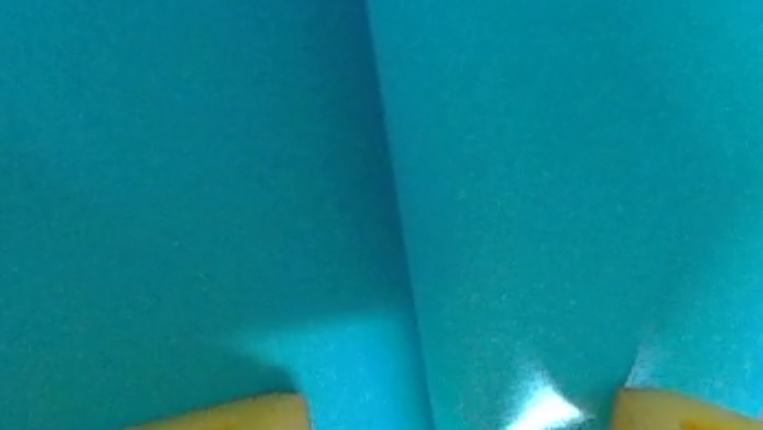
Operator: lateral delta fingertips to the creased teal-blue paper sheet seen at (93, 161)
Give it in inches. Answer in a sentence.
Robot: The lateral move that lines the hand up with the creased teal-blue paper sheet seen at (93, 161) is 1.1in to the left.
Operator: The creased teal-blue paper sheet seen at (93, 161) — depth? Give it in inches. Answer in a sentence.
Robot: As far as I can tell, the creased teal-blue paper sheet seen at (93, 161) is 2.7in from the camera.
Operator: In the eye-in-hand camera, how far vertically is the creased teal-blue paper sheet seen at (93, 161) from the gripper's approach line? Give it in inches. Answer in a sentence.
Robot: In the wrist camera image, the vertical offset of the creased teal-blue paper sheet seen at (93, 161) from the gripper's pointing line is 1.5in up.
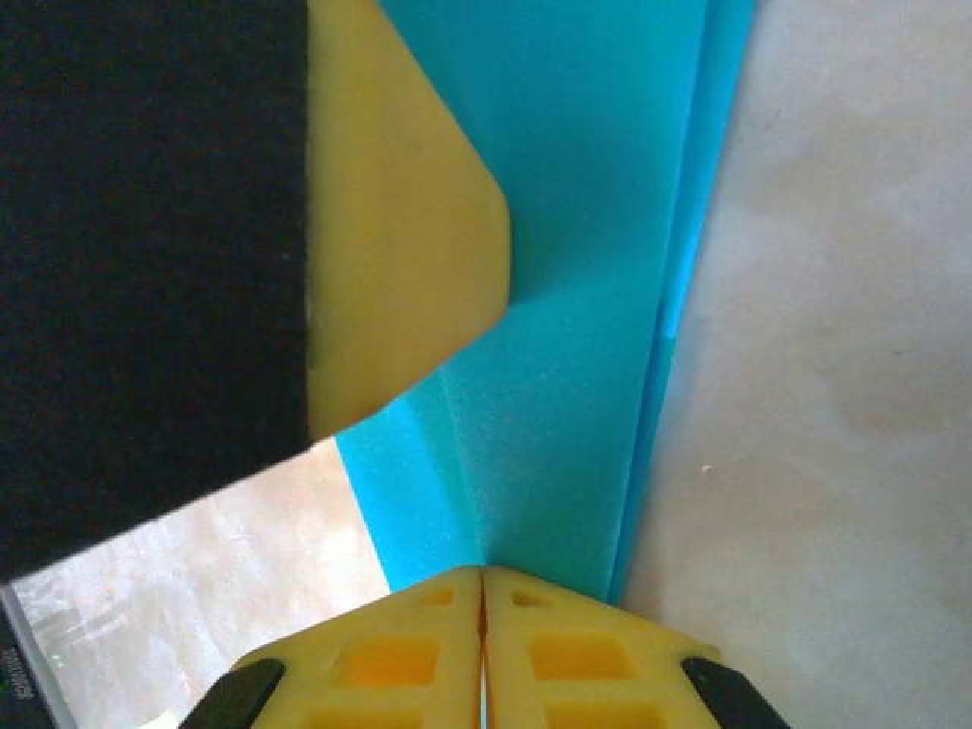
Operator: lateral delta fingertips to the partly teal paper sheet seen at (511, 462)
Give it in inches. Answer in a sentence.
Robot: The lateral move that lines the hand up with the partly teal paper sheet is 0.1in to the right.
Operator: The partly teal paper sheet — depth? Give it in inches. Answer in a sentence.
Robot: As far as I can tell, the partly teal paper sheet is 3.4in from the camera.
Operator: In the eye-in-hand camera, how far vertically is the partly teal paper sheet from the gripper's approach line? Give it in inches. Answer in a sentence.
Robot: In the wrist camera image, the vertical offset of the partly teal paper sheet from the gripper's pointing line is 0.9in up.
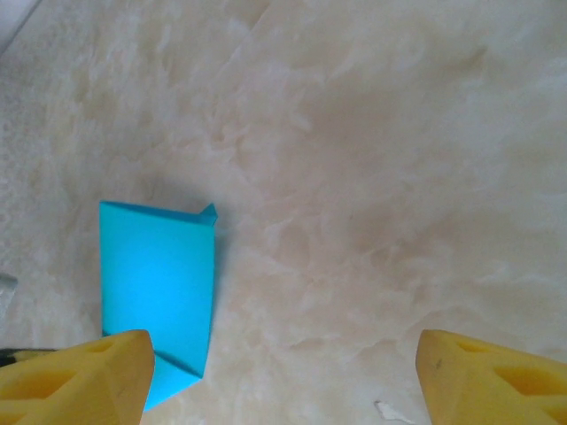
Operator: lateral delta fingertips to the paper seen at (156, 251)
Give it in inches. Answer in a sentence.
Robot: The lateral move that lines the hand up with the paper seen at (156, 251) is 3.2in to the left.
Operator: The paper seen at (156, 251) — depth? Give it in inches. Answer in a sentence.
Robot: As far as I can tell, the paper seen at (156, 251) is 8.7in from the camera.
